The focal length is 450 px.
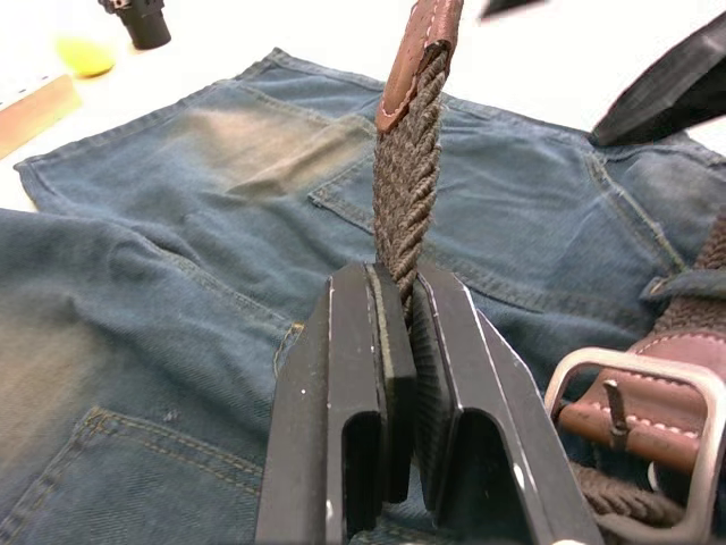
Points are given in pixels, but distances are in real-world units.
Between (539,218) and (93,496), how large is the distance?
0.872ft

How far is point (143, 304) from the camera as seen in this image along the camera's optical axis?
23.4 cm

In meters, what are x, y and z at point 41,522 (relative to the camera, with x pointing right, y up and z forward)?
(-0.132, -0.104, 0.184)

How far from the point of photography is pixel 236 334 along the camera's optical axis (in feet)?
0.713

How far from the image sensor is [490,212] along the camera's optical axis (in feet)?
0.901

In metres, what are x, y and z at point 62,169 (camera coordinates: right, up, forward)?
(-0.249, 0.085, 0.372)

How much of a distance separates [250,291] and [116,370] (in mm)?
77

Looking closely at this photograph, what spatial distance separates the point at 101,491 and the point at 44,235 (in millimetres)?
168

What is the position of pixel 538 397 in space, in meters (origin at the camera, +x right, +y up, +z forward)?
(0.024, -0.017, 0.060)

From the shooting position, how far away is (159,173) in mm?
352

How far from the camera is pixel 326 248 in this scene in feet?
0.873

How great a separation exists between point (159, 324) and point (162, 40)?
20.24 inches

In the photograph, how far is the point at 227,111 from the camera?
16.48 inches

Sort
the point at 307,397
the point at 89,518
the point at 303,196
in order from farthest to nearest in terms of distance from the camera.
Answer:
the point at 303,196 > the point at 89,518 > the point at 307,397

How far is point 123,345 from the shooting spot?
22.8 cm

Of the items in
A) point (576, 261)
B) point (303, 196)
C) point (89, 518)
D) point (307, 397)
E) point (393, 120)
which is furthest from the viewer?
point (303, 196)

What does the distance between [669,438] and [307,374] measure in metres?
0.104

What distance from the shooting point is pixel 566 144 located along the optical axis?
31.3 cm

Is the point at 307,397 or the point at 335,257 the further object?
the point at 335,257

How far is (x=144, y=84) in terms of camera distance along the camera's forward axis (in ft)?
1.664

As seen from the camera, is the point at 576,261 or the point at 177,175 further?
the point at 177,175

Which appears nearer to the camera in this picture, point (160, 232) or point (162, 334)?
point (162, 334)

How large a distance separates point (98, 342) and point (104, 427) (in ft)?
0.165
